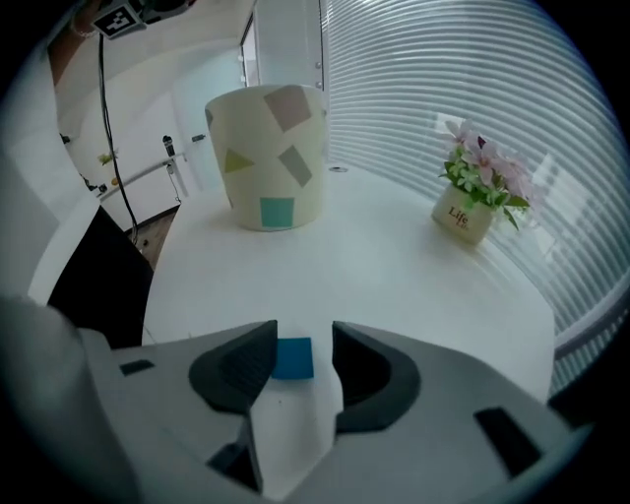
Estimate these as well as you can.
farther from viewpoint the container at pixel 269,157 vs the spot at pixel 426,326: the container at pixel 269,157
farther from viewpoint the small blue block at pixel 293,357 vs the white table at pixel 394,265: the white table
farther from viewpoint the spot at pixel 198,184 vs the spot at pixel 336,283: the spot at pixel 198,184
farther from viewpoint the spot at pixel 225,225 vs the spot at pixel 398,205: the spot at pixel 398,205
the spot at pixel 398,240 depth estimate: 21.7 cm
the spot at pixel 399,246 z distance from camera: 20.8 cm
